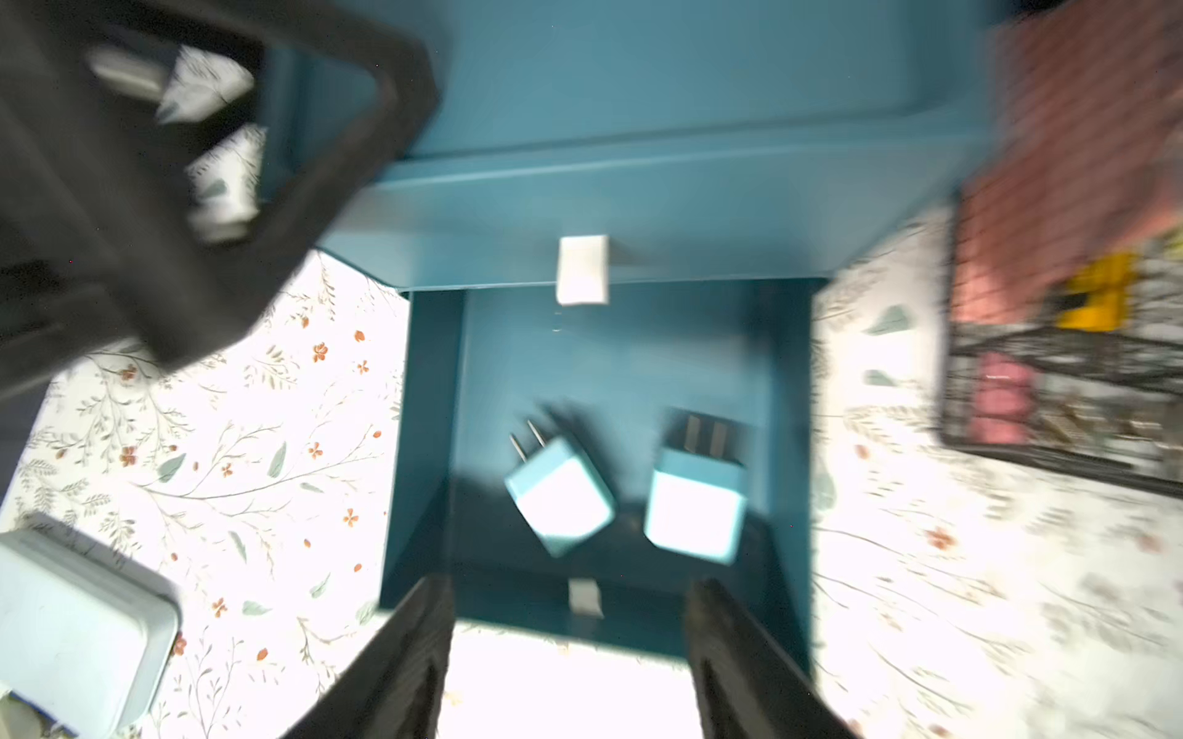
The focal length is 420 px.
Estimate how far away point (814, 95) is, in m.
0.090
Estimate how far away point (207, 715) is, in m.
0.329
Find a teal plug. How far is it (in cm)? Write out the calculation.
Position in the image: (561, 494)
Edges: (517, 506), (587, 458)
Apparent size = sqrt((587 - 517)^2 + (506 - 458)^2) = 85 px
True size ≈ 4.2 cm
Distance = focal length * true size / apparent size = 420 * 4.2 / 85 = 20.8 cm
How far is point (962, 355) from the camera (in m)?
0.271
